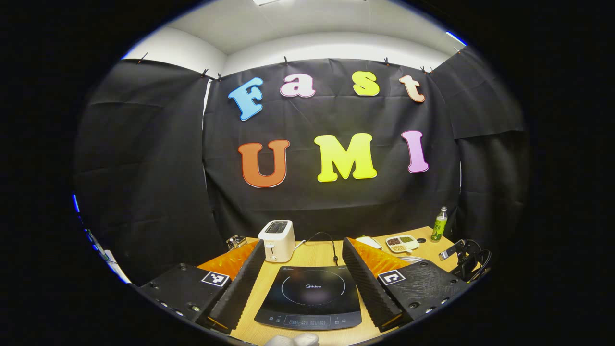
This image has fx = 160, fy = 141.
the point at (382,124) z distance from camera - 82.2 cm
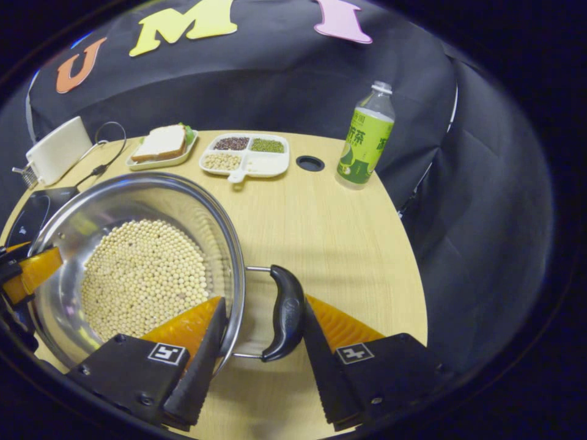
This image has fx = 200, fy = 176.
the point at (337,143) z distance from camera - 45.5 cm
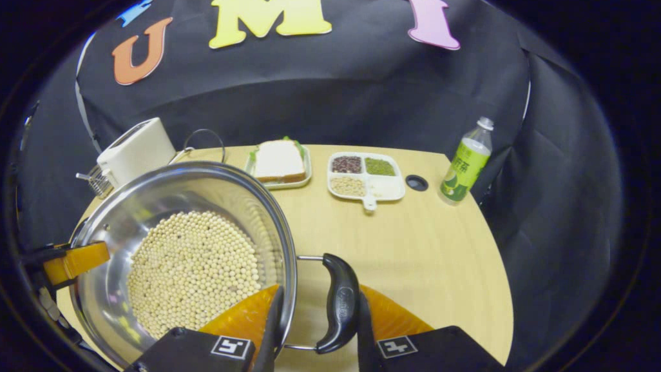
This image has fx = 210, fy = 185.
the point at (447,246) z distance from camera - 31.4 cm
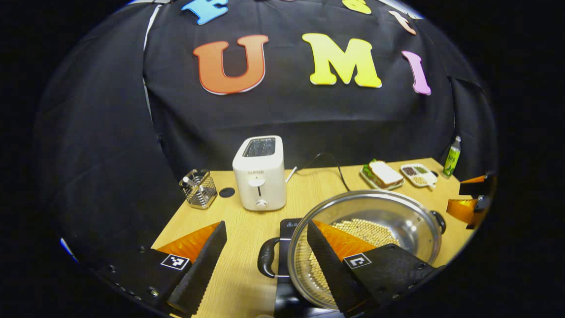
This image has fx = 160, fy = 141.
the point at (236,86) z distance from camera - 53.2 cm
